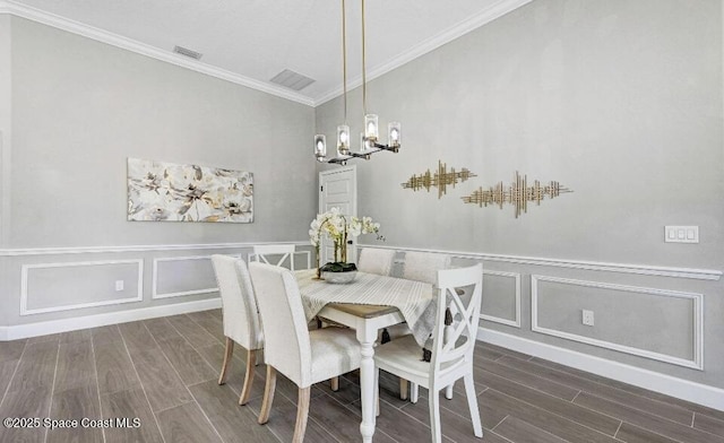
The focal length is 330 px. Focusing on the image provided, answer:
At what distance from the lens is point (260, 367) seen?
277cm

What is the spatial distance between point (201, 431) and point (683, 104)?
12.2 feet

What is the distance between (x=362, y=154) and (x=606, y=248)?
6.80 feet

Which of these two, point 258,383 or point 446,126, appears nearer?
point 258,383

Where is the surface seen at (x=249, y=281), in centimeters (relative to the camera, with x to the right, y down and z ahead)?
(-74, 40, 215)

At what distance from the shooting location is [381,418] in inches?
78.2

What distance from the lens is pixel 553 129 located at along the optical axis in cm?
282

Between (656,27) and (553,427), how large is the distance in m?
2.81

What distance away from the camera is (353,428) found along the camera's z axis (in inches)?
74.5

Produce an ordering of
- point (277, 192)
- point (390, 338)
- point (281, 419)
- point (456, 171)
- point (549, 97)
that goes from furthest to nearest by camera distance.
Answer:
point (277, 192) → point (456, 171) → point (549, 97) → point (390, 338) → point (281, 419)

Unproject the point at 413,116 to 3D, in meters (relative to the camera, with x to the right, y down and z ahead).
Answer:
(0.63, -1.28, 3.99)

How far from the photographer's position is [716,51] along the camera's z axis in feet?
6.91

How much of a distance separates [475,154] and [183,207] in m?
3.63

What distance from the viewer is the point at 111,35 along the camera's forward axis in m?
3.68

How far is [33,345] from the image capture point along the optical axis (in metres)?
3.10

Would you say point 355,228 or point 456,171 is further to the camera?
point 456,171

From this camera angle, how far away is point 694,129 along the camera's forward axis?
2.19 meters

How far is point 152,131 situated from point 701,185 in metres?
5.26

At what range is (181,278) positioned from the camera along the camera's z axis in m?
4.22

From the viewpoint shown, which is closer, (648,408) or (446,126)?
(648,408)

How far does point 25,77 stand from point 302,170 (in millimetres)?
3298

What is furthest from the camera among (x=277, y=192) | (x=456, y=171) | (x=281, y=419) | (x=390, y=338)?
(x=277, y=192)

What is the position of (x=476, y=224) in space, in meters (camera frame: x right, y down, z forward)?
(1.18, 0.03, 3.35)
